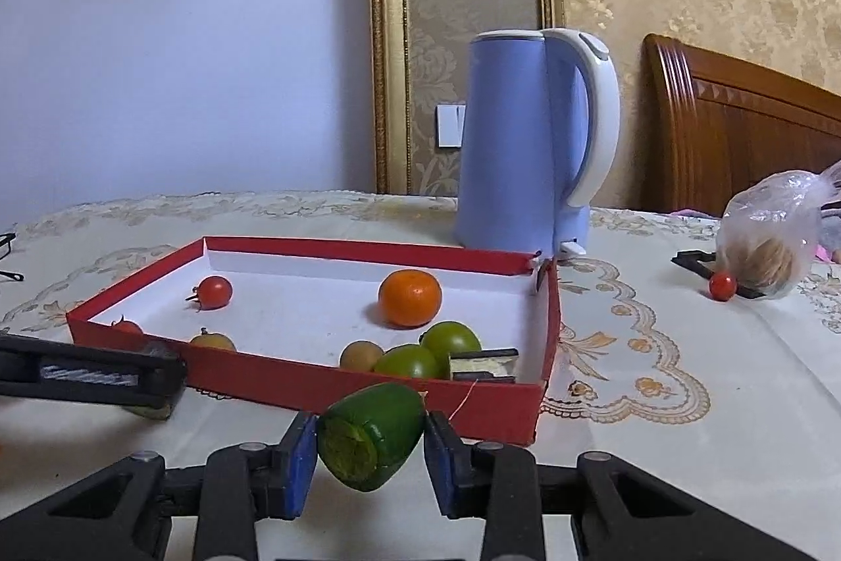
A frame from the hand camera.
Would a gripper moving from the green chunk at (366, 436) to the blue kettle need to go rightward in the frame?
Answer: yes
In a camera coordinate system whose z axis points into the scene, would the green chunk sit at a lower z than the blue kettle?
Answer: yes
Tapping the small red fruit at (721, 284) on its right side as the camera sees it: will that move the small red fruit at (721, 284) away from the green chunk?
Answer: no
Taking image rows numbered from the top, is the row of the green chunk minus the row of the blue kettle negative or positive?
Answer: positive
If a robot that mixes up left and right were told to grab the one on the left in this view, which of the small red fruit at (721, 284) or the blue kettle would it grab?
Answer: the small red fruit
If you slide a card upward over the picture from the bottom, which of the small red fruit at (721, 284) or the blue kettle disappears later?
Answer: the blue kettle
